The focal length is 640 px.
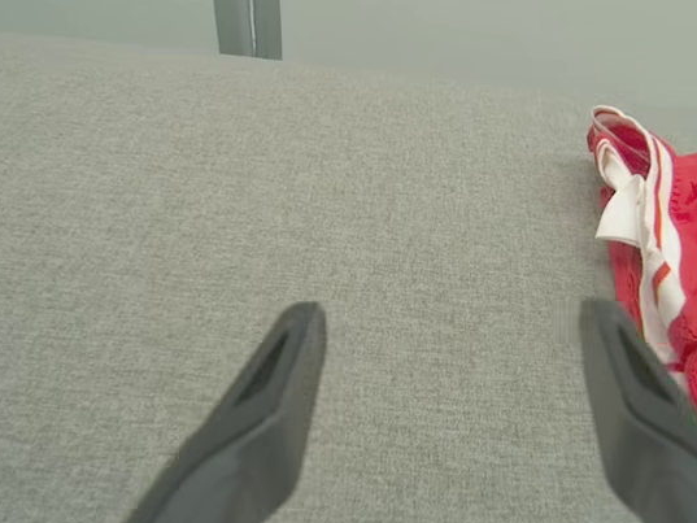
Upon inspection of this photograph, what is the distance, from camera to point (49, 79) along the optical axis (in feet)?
1.203

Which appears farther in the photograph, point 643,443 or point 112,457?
point 112,457

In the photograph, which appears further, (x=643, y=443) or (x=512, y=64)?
(x=512, y=64)

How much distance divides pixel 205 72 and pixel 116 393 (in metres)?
0.238

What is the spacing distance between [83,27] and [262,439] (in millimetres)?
750

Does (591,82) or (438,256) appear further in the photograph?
(591,82)

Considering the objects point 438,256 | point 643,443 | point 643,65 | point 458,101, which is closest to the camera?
point 643,443

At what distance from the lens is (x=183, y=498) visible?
7.4cm

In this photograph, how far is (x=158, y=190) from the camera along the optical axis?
0.935 ft

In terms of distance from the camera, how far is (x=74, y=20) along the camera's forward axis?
720 millimetres

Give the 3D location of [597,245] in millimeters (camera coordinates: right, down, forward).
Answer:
(111, -7, 273)

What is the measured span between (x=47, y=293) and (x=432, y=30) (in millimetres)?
554

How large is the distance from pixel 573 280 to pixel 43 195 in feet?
0.727

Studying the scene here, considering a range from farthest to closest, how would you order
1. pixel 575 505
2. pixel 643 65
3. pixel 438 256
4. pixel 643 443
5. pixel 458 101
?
1. pixel 643 65
2. pixel 458 101
3. pixel 438 256
4. pixel 575 505
5. pixel 643 443

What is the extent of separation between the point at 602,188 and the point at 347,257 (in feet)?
0.462

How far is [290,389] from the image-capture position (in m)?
0.091

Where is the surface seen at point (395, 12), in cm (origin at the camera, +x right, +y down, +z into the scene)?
(5.0, -26.5, 67.8)

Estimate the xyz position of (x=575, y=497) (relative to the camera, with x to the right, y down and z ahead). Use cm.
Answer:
(6.7, 7.0, 18.1)

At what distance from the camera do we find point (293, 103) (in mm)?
358

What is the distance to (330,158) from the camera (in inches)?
12.35

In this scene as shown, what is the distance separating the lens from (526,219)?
0.938 feet

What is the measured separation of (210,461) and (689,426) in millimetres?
60

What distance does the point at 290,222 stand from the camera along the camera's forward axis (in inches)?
10.73
